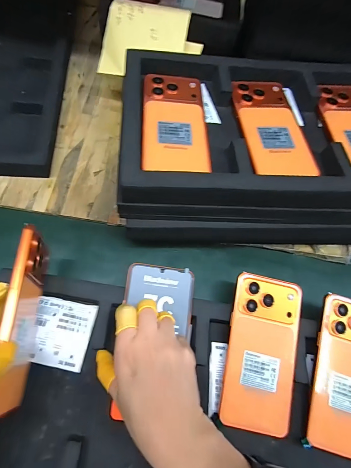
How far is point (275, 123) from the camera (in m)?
0.328
